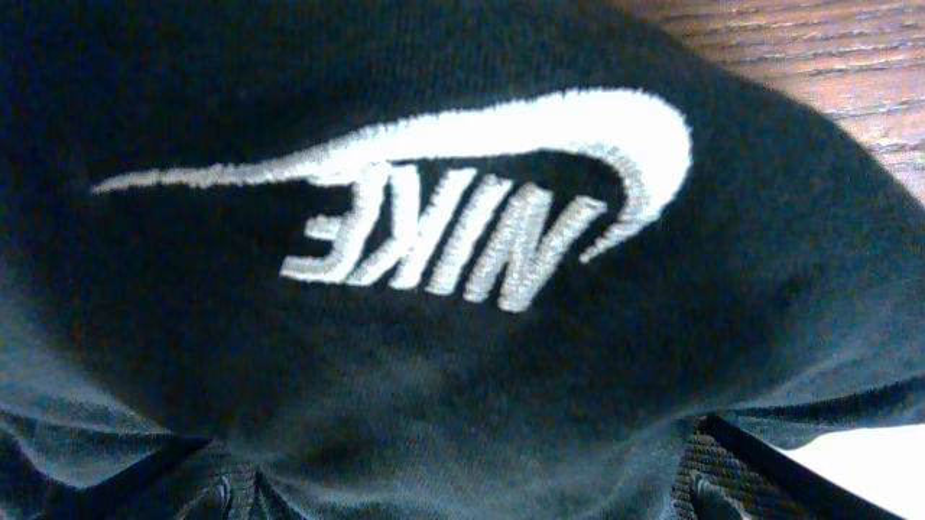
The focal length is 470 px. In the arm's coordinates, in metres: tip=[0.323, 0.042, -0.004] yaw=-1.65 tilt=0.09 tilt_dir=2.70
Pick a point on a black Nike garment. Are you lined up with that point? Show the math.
Black Nike garment: at (432, 360)
Going straight down, the gripper lands at: (459, 427)
Error right in the image ≈ -0.004 m
Error up in the image ≈ 0.026 m
Image right, in the arm's axes = (cos(yaw), sin(yaw)) = (cos(-1.65), sin(-1.65)) = (-0.079, -0.997)
Image up, in the arm's axes = (-sin(yaw), cos(yaw)) = (0.997, -0.079)
Move = error right × image right + error up × image up = -0.004 × (-0.079, -0.997) + 0.026 × (0.997, -0.079) = (0.026, 0.002) m
New position = tip + move = (0.323, 0.042) + (0.026, 0.002) = (0.349, 0.044) m
Length of the move = √(0.026² + 0.002²) = 0.026 m
Lined up (within 0.02 m)? 0.026 ≥ 0.02, so no
